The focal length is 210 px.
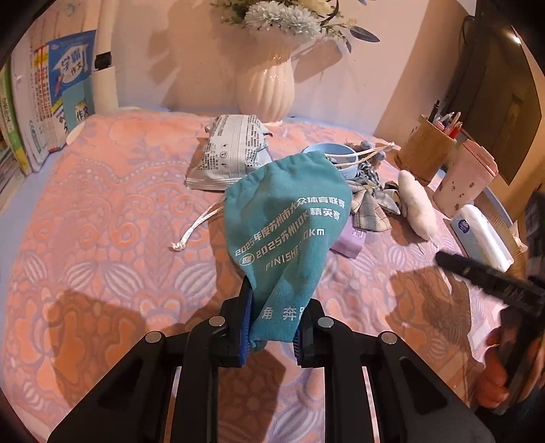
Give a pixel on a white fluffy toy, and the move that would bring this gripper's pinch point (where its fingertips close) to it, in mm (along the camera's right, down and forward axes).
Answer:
(417, 211), offset (163, -52, 59)

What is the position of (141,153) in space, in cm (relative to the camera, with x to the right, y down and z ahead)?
(-15.2, -8.7, 20.2)

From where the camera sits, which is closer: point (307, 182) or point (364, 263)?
point (307, 182)

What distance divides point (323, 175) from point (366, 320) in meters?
0.113

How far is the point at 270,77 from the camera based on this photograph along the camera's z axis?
0.250 m

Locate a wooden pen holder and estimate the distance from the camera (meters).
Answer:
(424, 153), 0.288 meters

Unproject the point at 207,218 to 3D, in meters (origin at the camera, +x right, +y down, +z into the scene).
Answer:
(-0.052, -0.008, 0.168)

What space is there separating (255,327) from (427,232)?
0.215m

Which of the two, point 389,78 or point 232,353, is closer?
point 232,353

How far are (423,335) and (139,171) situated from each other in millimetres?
322

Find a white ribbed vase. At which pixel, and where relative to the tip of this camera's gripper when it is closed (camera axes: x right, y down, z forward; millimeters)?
[267,85], offset (-4, -243, 126)

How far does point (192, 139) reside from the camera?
0.801ft

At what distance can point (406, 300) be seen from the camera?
157 millimetres

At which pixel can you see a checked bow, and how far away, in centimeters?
[370, 201], 17.8 centimeters

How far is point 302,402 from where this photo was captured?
0.094 metres

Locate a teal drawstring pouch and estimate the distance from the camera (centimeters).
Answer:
(290, 225), 10.7 centimeters

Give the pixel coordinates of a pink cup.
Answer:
(467, 177)

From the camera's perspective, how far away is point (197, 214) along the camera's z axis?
17.0cm

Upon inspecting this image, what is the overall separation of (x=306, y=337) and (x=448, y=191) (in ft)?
1.231

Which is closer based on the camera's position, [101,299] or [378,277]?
[101,299]

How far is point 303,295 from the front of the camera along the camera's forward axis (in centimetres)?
8.3

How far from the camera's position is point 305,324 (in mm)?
77

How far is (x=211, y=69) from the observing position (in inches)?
11.82
